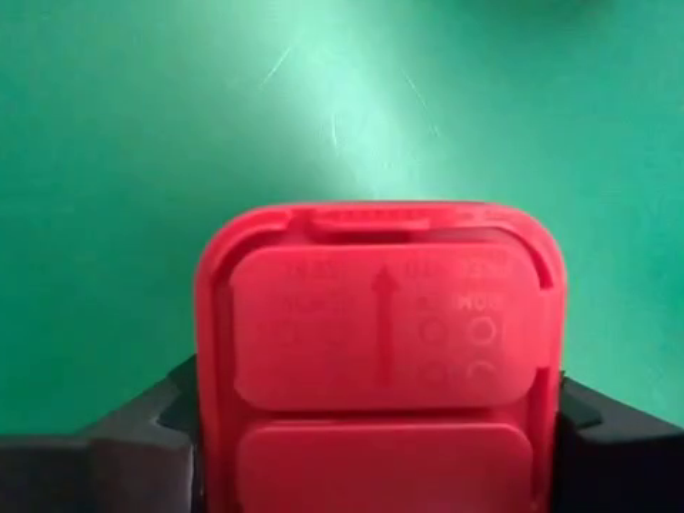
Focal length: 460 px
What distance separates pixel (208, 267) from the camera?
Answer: roughly 67 mm
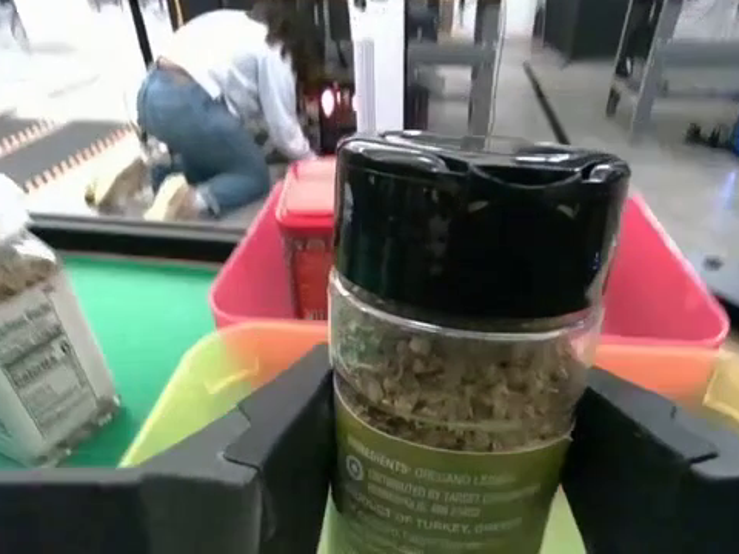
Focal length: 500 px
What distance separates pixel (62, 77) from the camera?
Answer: roughly 3966 mm
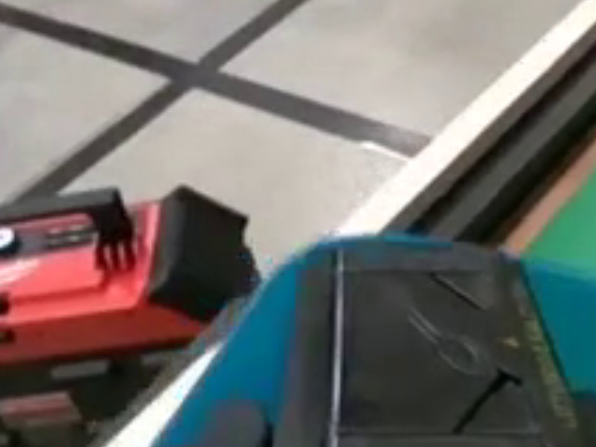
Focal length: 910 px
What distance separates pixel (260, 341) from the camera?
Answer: roughly 163 mm
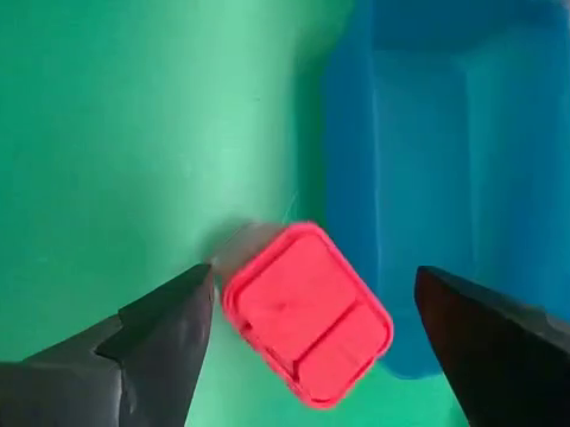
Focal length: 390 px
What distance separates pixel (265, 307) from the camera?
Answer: roughly 132 mm
